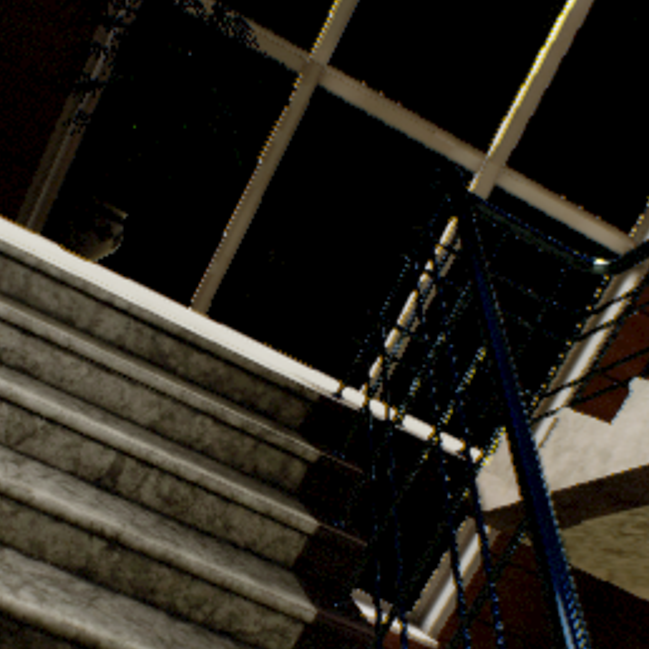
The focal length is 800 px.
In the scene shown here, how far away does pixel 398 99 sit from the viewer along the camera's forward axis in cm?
578

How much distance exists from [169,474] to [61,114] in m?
3.31

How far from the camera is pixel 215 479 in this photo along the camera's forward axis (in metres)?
2.44

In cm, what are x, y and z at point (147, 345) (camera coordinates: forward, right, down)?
(293, -67, 9)

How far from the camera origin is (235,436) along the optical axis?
2.76 m

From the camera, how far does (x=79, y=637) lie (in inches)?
69.9

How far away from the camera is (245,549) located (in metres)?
2.50

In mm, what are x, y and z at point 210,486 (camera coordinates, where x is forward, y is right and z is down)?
(2424, -361, 506)

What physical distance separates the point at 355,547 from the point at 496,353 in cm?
76

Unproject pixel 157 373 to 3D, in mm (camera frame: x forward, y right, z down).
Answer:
(2744, -591, 176)

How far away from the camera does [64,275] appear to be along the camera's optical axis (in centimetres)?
279

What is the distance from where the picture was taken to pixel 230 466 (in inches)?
108

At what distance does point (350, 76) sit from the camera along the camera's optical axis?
5668mm

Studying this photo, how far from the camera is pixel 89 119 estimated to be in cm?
519
